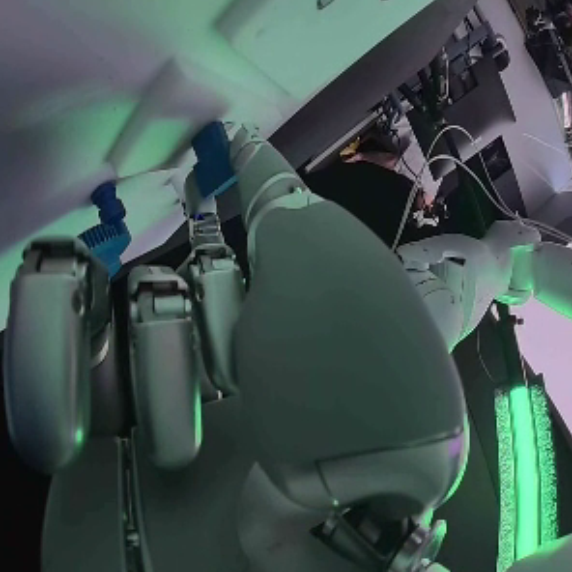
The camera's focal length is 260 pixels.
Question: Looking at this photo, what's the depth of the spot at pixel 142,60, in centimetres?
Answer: Somewhere near 5.9 centimetres.

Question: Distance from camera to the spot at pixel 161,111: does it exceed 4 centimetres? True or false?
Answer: True.

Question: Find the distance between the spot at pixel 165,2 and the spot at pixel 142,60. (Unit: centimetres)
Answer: About 1.7 centimetres.

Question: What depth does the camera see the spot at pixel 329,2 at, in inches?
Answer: 3.2 inches.

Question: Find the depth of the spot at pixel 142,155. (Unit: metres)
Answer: I'd estimate 0.096 metres.

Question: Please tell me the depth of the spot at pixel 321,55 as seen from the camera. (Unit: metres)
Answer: The depth is 0.126 metres.

